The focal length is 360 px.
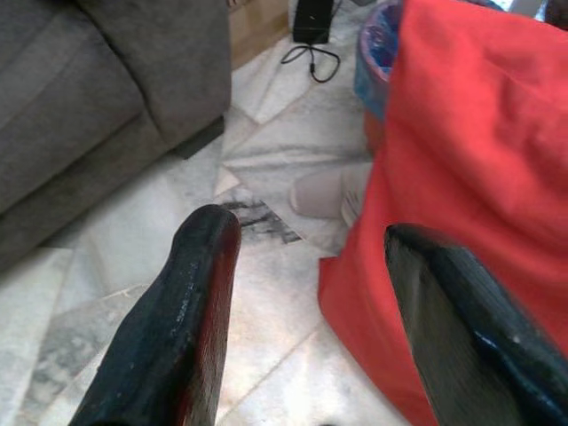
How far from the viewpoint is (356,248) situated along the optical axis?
0.430 meters

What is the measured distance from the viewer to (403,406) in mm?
552

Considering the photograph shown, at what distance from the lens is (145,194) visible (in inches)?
32.18

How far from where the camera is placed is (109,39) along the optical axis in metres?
0.519

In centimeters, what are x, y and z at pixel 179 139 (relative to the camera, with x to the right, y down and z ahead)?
(-22.6, -14.9, 75.5)

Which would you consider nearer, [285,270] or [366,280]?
[366,280]

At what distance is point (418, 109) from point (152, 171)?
69.9 cm

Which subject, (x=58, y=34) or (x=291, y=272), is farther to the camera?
(x=291, y=272)

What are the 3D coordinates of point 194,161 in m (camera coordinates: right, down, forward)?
(-0.217, -0.114, 0.844)

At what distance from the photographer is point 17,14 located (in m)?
0.458

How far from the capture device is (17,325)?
2.351 ft

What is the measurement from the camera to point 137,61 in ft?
1.855

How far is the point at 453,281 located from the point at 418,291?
1.4 centimetres

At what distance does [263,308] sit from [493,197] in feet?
1.694

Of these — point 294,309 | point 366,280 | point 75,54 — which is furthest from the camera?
point 294,309

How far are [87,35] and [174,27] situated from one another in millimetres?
132

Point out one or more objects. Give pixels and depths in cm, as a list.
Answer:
- pillow [479, 169]: 26.2 cm

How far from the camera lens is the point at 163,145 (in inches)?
29.00
